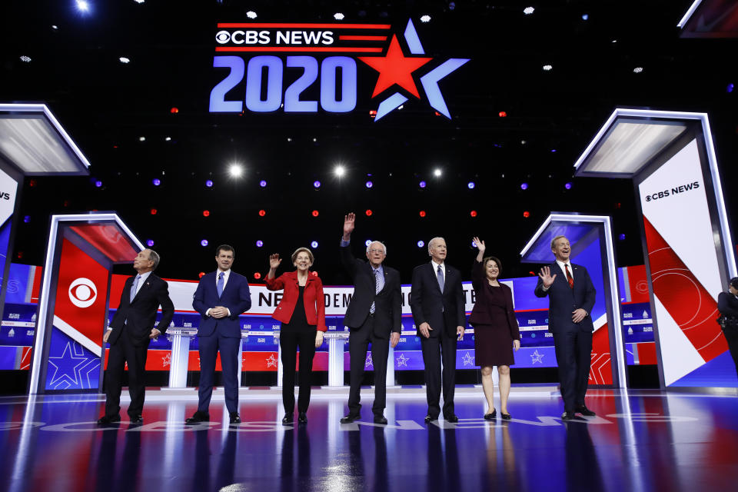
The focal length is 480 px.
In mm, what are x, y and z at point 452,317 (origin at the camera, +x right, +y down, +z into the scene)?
(674, 574, 3896)

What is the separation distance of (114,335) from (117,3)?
238 inches

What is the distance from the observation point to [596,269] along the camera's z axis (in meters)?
8.73

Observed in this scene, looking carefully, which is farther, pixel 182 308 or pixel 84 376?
pixel 182 308

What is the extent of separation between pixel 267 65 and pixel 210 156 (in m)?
3.31

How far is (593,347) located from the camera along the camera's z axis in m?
8.76

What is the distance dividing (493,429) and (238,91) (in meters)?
7.22

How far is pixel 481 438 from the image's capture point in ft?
8.96

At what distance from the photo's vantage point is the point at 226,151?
34.3ft

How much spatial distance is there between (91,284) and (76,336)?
2.95 ft

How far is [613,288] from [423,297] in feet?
19.0

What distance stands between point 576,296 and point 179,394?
5.60 metres

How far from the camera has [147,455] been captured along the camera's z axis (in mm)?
2240

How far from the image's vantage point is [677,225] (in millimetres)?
6590

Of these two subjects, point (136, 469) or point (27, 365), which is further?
point (27, 365)

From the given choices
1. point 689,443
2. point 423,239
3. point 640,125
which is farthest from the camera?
point 423,239

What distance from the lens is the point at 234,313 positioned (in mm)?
3793

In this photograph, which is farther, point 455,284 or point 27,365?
point 27,365

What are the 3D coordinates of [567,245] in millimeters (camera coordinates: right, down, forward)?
(1644, -3, 3992)

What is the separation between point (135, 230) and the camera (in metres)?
11.4

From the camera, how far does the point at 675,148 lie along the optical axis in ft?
21.4

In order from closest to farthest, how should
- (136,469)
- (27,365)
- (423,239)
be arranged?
1. (136,469)
2. (27,365)
3. (423,239)

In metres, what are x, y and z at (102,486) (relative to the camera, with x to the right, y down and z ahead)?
(-0.92, 0.83, 1.67)
